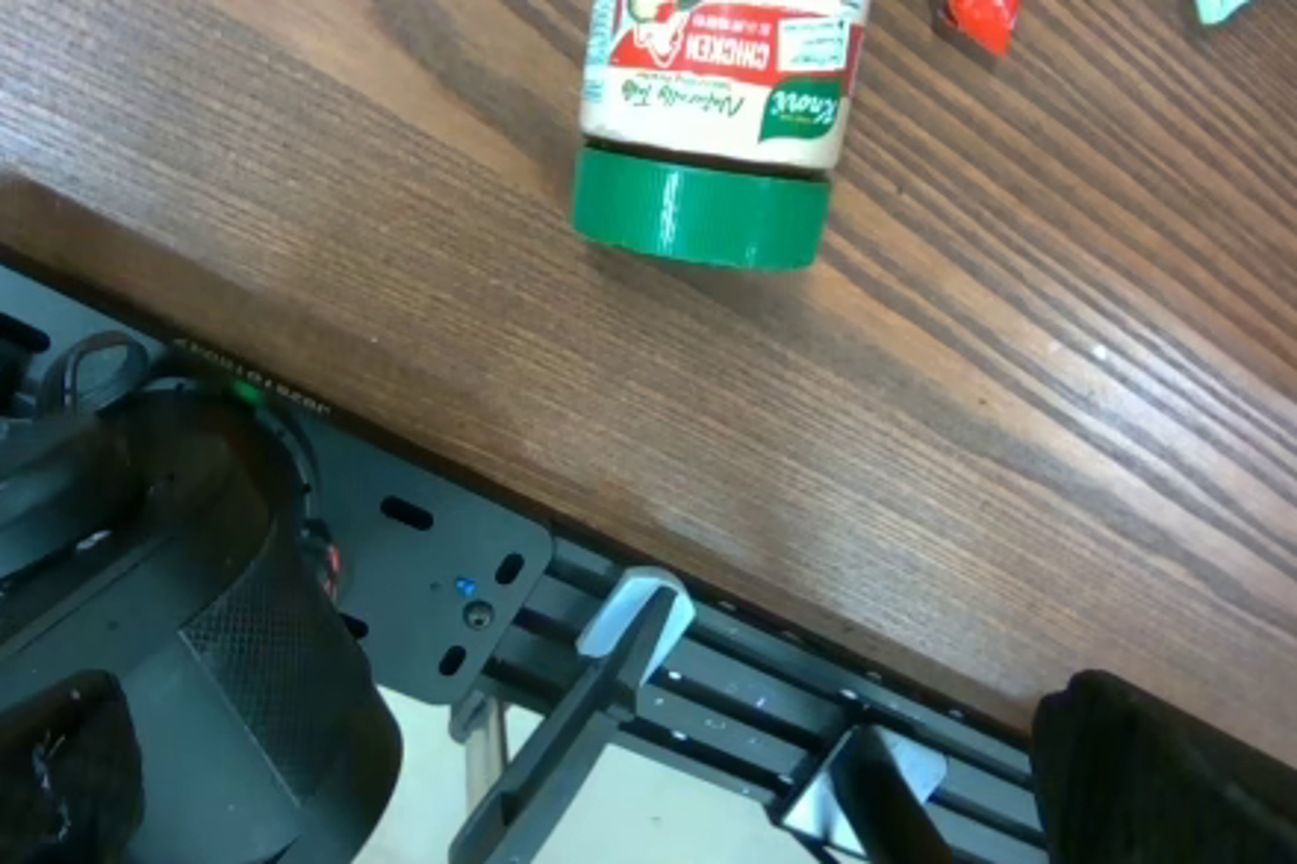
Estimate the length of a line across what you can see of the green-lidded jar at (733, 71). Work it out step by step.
True size: about 6.3 cm
Endpoints: (587, 51), (849, 88)
Apparent size = sqrt((849 - 587)^2 + (88 - 51)^2) = 265 px
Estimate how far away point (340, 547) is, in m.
0.261
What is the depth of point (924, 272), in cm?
30.6
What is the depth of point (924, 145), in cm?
29.4
